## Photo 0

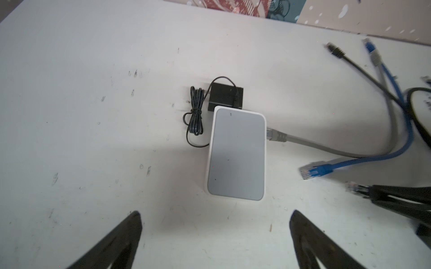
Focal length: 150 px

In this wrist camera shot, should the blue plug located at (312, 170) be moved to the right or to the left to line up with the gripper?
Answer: Left.
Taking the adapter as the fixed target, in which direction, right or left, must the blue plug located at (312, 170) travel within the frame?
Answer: Left.
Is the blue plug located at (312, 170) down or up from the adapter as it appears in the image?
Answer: Down.
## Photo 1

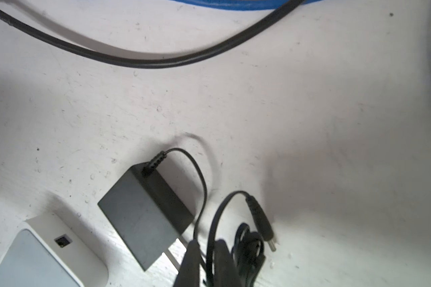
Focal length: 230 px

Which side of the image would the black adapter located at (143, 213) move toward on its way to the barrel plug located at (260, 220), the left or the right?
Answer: Right.
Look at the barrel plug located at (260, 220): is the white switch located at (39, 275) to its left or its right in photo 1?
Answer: Left.
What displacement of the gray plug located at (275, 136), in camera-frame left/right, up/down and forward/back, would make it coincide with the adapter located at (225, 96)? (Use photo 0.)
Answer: Left 6.6 centimetres, up 5.2 centimetres, forward 1.5 centimetres.
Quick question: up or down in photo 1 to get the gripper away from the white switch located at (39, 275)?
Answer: Up.
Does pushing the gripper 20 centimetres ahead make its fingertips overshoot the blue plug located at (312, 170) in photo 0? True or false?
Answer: True.
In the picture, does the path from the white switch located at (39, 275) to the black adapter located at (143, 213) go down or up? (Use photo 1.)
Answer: Up.
